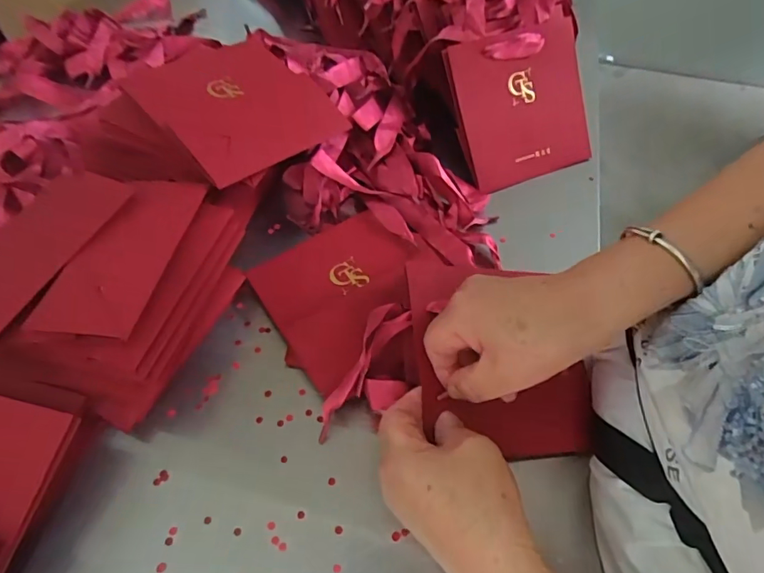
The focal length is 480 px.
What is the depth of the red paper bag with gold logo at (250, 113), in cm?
41.3
